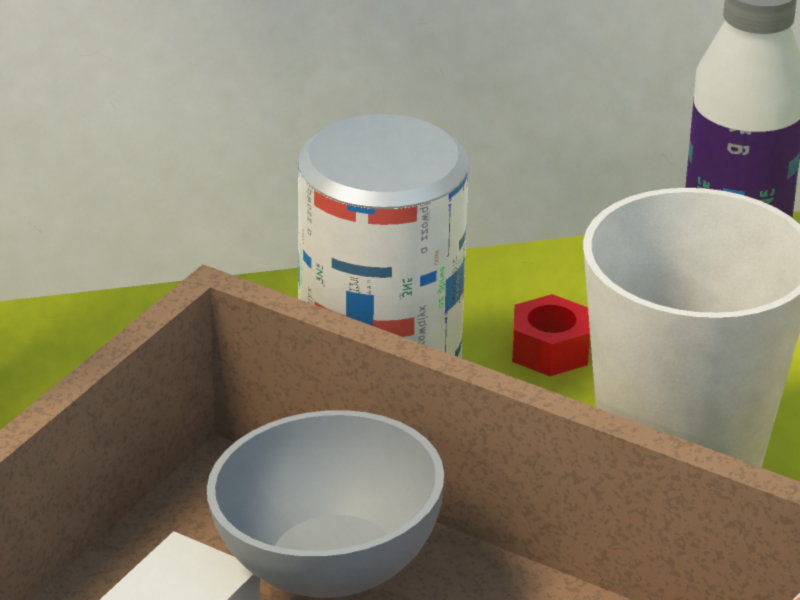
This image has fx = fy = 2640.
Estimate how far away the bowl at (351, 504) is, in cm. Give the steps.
Actual size ≈ 8.3 cm
Edge pixels: (209, 504), (440, 504)
Size in the image = 440 - 209 = 231 px
Depth = focal length * actual size / size in the image = 2640 * 8.3 / 231 = 94.9 cm
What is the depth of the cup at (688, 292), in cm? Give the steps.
Actual size ≈ 9.9 cm
Edge pixels: (651, 427), (718, 190)
Size in the image = sqrt((718 - 651)^2 + (427 - 190)^2) = 246 px
Depth = focal length * actual size / size in the image = 2640 * 9.9 / 246 = 106.2 cm
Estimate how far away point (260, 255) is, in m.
1.516
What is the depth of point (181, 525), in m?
1.017
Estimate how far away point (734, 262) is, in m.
1.034
